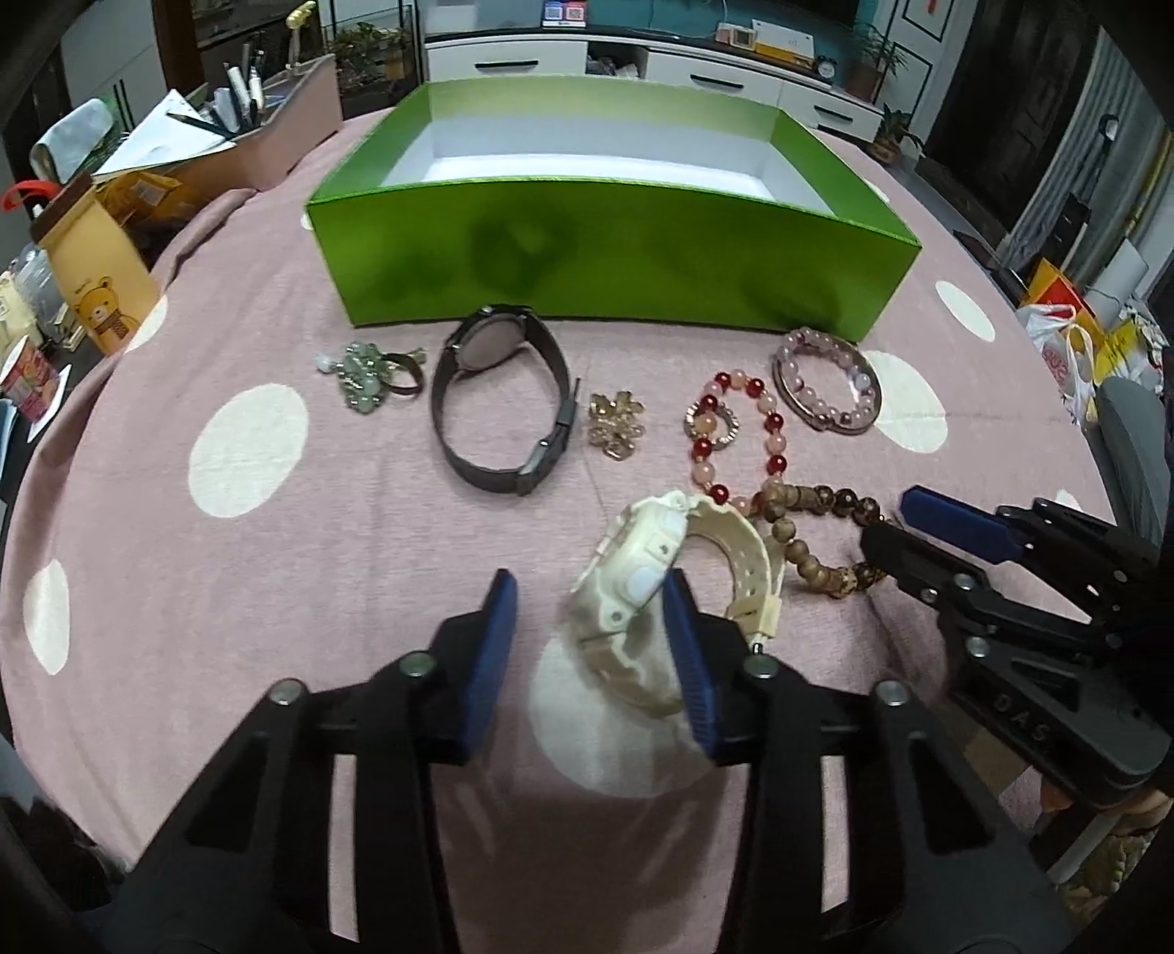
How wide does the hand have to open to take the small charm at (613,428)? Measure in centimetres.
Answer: About 2 cm
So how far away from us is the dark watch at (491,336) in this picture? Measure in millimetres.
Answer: About 170 mm
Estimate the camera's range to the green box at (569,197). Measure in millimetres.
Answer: About 146 mm
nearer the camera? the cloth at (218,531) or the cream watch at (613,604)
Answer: The cream watch
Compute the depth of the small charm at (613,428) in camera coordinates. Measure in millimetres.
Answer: About 164 mm
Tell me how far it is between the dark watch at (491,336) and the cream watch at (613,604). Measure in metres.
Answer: About 0.11 m
